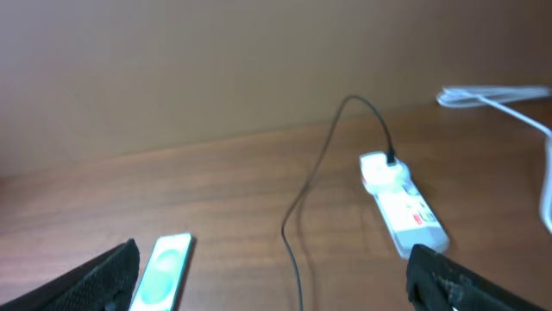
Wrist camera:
Question: Do I correct left or right to get aligned with the phone at (x=159, y=288)? Tell me briefly.
Answer: From what I can see, left.

Question: Identify whether the end effector should move up or down in the wrist image to point at the phone at (x=159, y=288). Tell me briefly.
Answer: Down, as the camera sees it.

Question: Is the gripper to the left of the white adaptor at (x=415, y=228) in the image? Yes or no?
Answer: yes

Question: What's the distance to the phone at (x=159, y=288) from the camera position in meters? Answer in a sentence.
Answer: I'd say 0.414 m.

